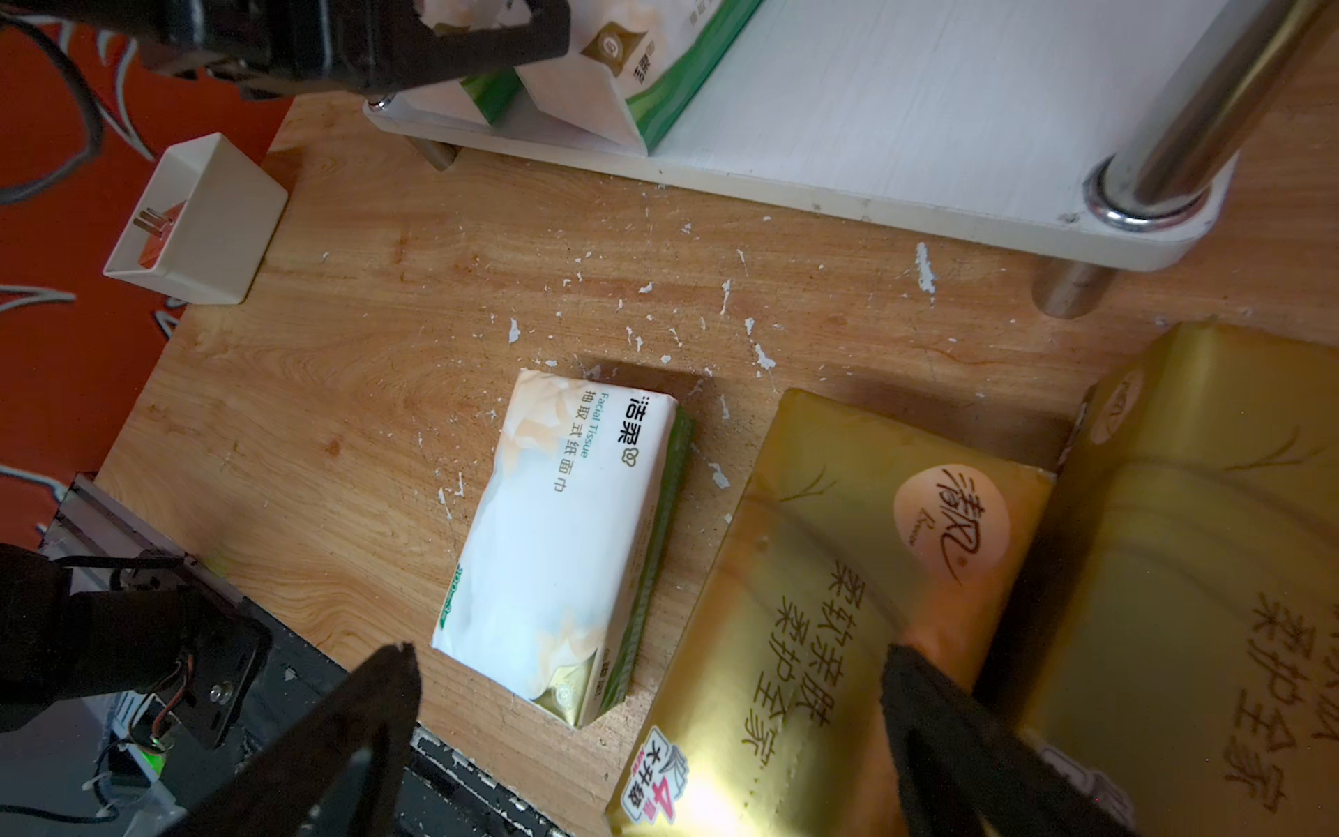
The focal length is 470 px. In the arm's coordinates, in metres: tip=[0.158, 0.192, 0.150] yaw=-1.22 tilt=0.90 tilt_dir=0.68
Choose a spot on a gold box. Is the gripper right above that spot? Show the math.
Gold box: pixel (833, 601)
Spot straight below the gripper: (730, 650)
Gap right in the picture: about 0.032 m
Gap up in the picture: about 0.014 m
Picture right, in the arm's axes = (cos(yaw), sin(yaw)) = (cos(-1.22), sin(-1.22)) = (0.344, -0.939)
Picture up, in the arm's axes = (-sin(yaw), cos(yaw)) = (0.939, 0.344)
Move = gap right * picture right + gap up * picture up = 0.032 * (0.344, -0.939) + 0.014 * (0.939, 0.344) = (0.024, -0.025) m
Target = tip + move = (0.158, 0.192) + (0.024, -0.025) = (0.182, 0.167) m
Length of the move = sqrt(0.024^2 + (-0.025)^2) = 0.035 m
Lined up (within 0.02 m)? 0.035 >= 0.02, so no
